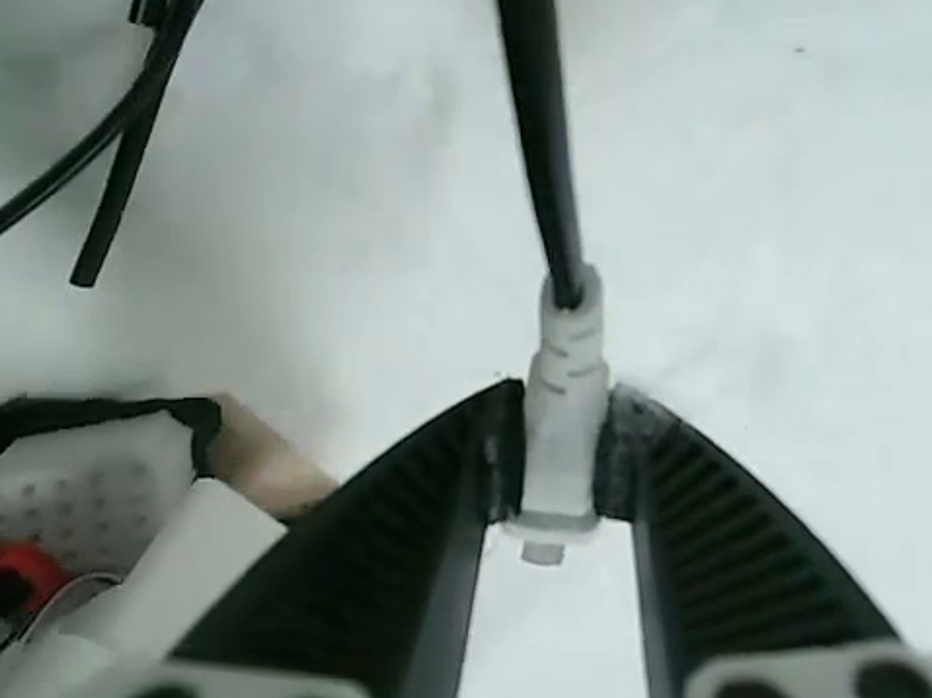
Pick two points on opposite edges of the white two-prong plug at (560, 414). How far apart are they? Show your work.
Actual size ≈ 1.1 cm
Edges: (526, 410), (605, 420)
Size in pixels = √((605 - 526)² + (420 - 410)²) = 80 px
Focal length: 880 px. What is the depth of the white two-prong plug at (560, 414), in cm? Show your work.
Distance from the camera = focal length × actual size / size in pixels = 880 × 1.1 / 80 = 12.1 cm
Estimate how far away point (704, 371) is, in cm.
20.1
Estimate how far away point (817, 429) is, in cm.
20.6
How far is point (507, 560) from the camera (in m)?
0.237
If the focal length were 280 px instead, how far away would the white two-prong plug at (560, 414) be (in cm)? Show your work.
Distance from the camera = focal length × actual size / size in pixels = 280 × 1.1 / 80 = 3.9 cm
